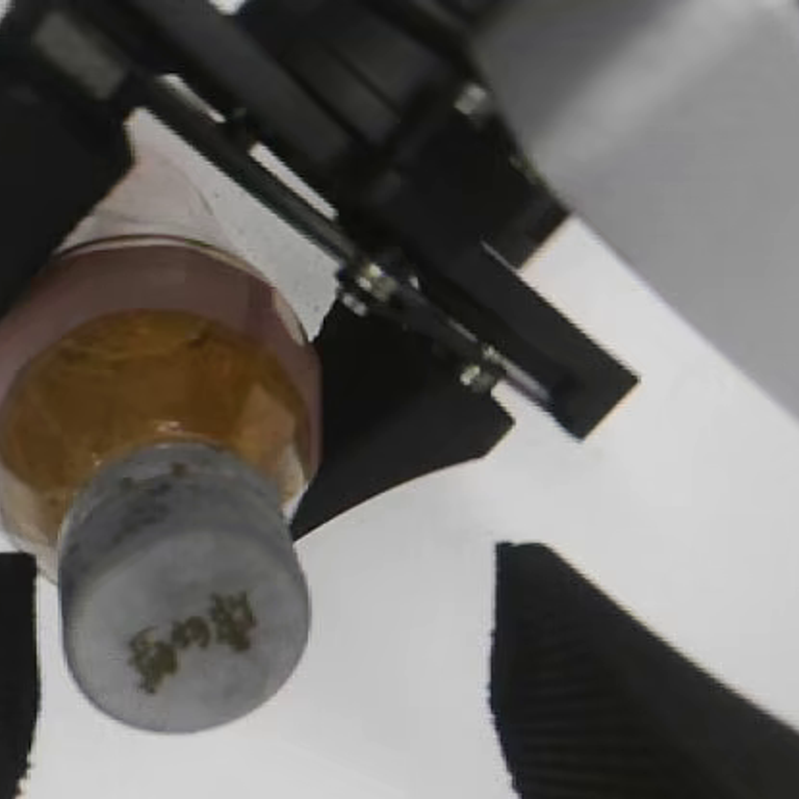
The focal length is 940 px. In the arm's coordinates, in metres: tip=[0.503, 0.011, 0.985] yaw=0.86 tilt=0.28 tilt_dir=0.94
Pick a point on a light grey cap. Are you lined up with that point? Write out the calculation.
Light grey cap: at (181, 576)
Going straight down, the gripper lands at: (273, 624)
Gap right in the picture ~ -0.013 m
Gap up in the picture ~ 0.013 m
Picture right, in the arm's axes = (cos(yaw), sin(yaw)) = (cos(0.86), sin(0.86)) = (0.652, 0.758)
Picture up, in the arm's axes = (-sin(yaw), cos(yaw)) = (-0.758, 0.652)
Move = gap right * picture right + gap up * picture up = -0.013 * (0.652, 0.758) + 0.013 * (-0.758, 0.652) = (-0.018, -0.001) m
New position = tip + move = (0.503, 0.011) + (-0.018, -0.001) = (0.485, 0.010) m
Length of the move = sqrt((-0.018)**2 + (-0.001)**2) = 0.018 m
Lined up (within 0.02 m)? 0.018 < 0.02, so yes
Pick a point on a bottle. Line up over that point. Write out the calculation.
Bottle: at (137, 405)
Going straight down, the gripper lands at: (273, 624)
Gap right in the picture ~ -0.011 m
Gap up in the picture ~ 0.019 m
Picture right, in the arm's axes = (cos(yaw), sin(yaw)) = (cos(0.86), sin(0.86)) = (0.652, 0.758)
Picture up, in the arm's axes = (-sin(yaw), cos(yaw)) = (-0.758, 0.652)
Move = gap right * picture right + gap up * picture up = -0.011 * (0.652, 0.758) + 0.019 * (-0.758, 0.652) = (-0.022, 0.004) m
New position = tip + move = (0.503, 0.011) + (-0.022, 0.004) = (0.481, 0.015) m
Length of the move = sqrt((-0.022)**2 + 0.004**2) = 0.022 m
Already lined up (within 0.02 m)? 0.022 >= 0.02, so no
